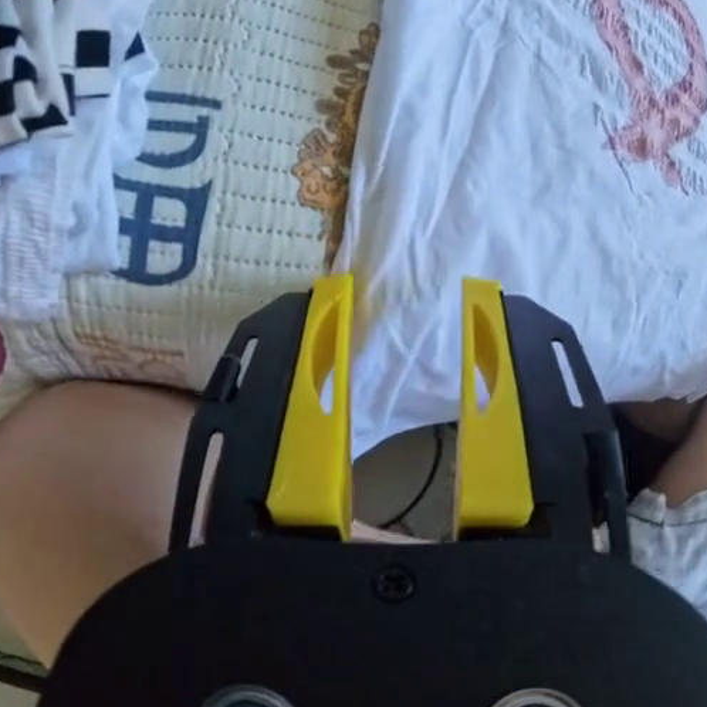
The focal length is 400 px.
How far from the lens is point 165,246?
0.20 metres

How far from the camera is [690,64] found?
0.31m

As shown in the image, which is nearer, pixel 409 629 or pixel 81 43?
pixel 409 629

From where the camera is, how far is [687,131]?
1.069ft

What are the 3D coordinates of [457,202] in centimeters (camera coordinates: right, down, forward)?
(7.1, -10.2, 25.2)

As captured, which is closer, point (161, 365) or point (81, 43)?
point (81, 43)

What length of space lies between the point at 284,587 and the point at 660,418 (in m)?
0.87

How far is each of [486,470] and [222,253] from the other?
189 millimetres

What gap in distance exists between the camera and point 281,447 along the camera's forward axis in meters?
0.08

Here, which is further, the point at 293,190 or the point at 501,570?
the point at 293,190

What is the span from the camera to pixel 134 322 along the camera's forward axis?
0.22m

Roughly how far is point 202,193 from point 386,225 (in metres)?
0.11

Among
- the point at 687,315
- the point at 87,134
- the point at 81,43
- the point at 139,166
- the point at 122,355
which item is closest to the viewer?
the point at 81,43

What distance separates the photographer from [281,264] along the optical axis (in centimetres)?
22.6

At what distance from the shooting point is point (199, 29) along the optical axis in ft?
0.57

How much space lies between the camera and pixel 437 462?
1.12 metres

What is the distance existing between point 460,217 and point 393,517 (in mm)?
1034

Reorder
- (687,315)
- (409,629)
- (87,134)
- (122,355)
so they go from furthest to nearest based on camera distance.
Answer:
(687,315), (122,355), (87,134), (409,629)

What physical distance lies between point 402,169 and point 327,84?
72 mm

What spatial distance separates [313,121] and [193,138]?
0.233 ft

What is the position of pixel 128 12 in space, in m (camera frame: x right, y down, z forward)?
(-0.116, -0.152, 0.127)

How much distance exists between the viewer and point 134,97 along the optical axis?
0.17 metres

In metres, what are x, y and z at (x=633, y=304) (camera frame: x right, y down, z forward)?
(0.287, -0.039, 0.344)
